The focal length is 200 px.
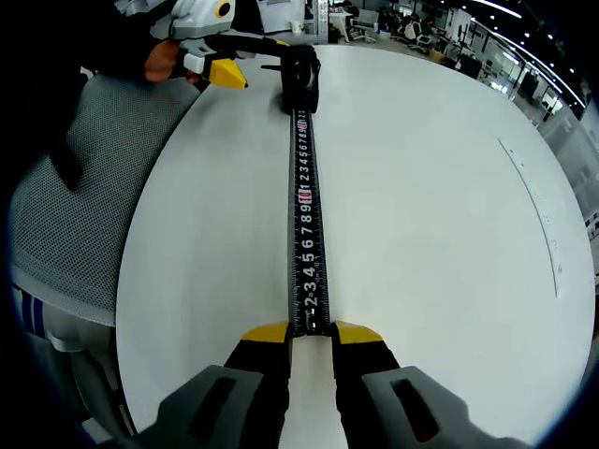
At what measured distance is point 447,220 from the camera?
0.155 metres

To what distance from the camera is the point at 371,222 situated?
157 millimetres

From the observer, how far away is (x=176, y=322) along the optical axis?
0.421 ft

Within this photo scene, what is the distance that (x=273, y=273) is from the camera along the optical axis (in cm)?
14.4

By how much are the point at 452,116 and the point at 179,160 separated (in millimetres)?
431

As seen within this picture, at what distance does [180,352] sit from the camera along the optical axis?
0.385 feet

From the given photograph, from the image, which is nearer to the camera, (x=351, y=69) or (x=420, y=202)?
(x=420, y=202)

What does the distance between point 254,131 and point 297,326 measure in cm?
21.5

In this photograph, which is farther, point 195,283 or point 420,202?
point 420,202

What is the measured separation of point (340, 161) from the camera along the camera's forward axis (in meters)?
0.185

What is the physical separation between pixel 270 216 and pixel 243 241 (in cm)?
3.1

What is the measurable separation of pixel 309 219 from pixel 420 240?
0.096 metres

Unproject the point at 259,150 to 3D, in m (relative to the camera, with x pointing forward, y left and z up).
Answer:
(0.198, 0.051, 0.087)

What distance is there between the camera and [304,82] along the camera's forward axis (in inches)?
7.31

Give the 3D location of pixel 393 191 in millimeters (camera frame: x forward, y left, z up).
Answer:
(169, -80, 37)

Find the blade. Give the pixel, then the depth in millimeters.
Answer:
(305, 205), 143 millimeters

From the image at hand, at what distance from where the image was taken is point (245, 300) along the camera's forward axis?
136mm

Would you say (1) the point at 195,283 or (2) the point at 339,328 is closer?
(2) the point at 339,328
